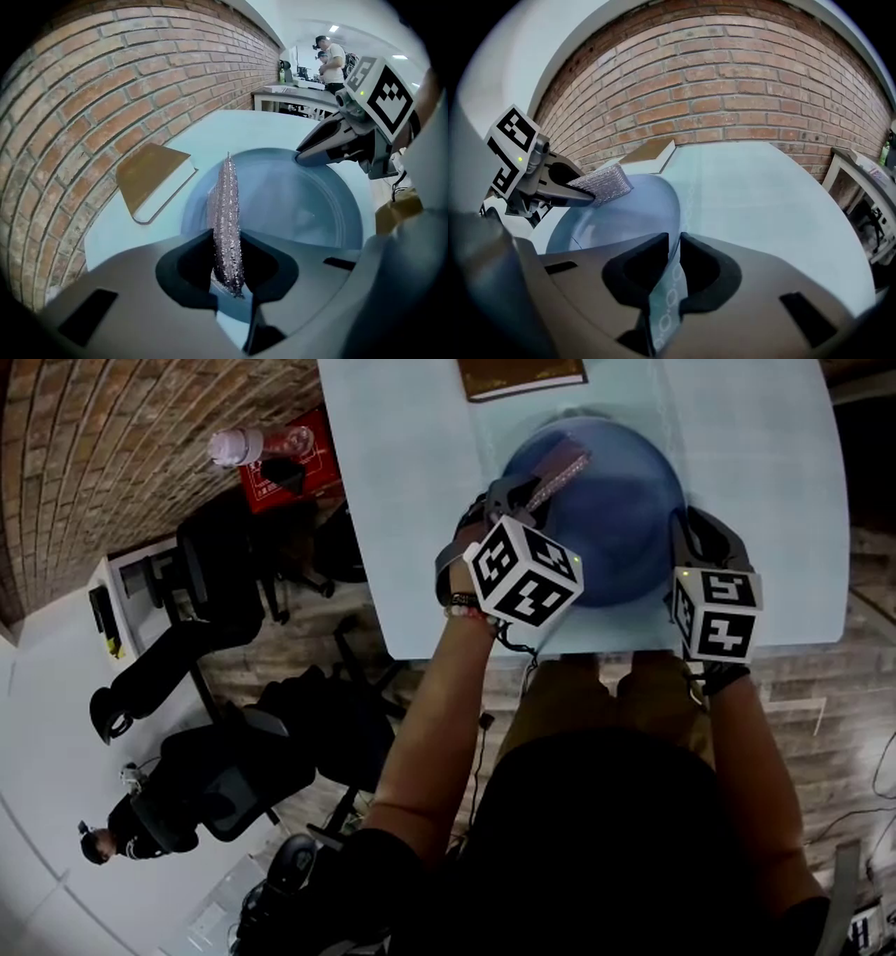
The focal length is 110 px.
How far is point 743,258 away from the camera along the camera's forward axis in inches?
3.92

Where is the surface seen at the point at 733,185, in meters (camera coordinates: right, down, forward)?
(0.117, 0.011, 0.189)

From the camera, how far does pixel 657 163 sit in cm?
28.0

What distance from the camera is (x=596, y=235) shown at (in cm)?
14.8

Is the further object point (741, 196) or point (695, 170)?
point (695, 170)

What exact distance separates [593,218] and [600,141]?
0.534 meters

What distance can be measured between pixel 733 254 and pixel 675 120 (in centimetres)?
45.5

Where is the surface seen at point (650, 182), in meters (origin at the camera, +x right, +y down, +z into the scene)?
(-0.043, 0.005, 0.200)

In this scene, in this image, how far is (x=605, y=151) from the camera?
56.8 centimetres

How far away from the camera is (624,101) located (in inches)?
15.38

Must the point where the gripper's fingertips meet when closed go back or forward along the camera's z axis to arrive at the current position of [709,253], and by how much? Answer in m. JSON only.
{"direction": "back", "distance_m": 0.043}

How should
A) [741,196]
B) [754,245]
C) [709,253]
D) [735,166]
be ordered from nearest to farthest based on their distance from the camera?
[709,253] → [754,245] → [741,196] → [735,166]

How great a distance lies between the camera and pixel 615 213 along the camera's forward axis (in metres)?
0.177

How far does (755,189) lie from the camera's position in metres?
0.165

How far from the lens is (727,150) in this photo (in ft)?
1.096

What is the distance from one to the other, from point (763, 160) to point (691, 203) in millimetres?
245

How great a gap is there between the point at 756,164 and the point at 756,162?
0.044ft

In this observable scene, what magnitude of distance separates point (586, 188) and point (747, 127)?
545 millimetres

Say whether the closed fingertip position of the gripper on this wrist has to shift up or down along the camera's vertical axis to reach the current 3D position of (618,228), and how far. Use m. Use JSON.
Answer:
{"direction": "down", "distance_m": 0.026}

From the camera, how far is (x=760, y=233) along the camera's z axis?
4.06 inches

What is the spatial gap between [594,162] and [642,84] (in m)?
0.588

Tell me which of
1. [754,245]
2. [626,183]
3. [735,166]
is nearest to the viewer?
[754,245]

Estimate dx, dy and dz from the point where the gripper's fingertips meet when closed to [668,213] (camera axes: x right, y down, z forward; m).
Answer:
(0.000, -0.003, 0.045)

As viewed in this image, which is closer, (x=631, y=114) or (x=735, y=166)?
(x=735, y=166)

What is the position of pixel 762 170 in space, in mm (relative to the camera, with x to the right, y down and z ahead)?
(208, -21, 202)

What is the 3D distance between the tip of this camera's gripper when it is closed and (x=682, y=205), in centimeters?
7.8

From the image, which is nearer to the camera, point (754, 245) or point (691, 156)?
point (754, 245)
